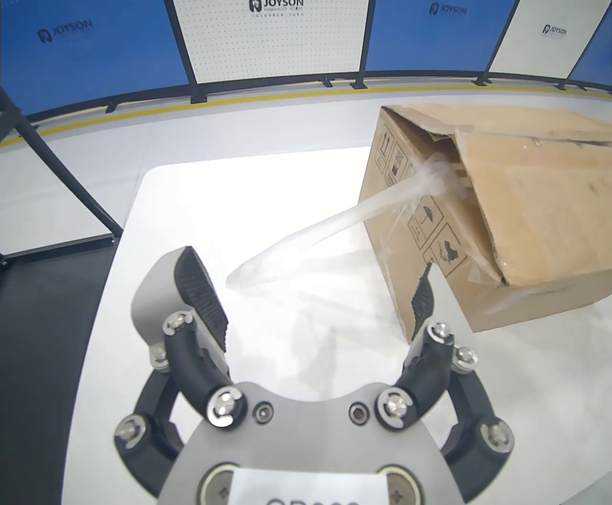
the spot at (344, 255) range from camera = 34 cm.
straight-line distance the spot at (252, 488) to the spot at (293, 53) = 261 cm.
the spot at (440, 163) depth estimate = 19 cm.
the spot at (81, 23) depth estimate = 140 cm.
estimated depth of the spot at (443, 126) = 20 cm.
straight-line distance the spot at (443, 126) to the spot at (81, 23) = 265 cm.
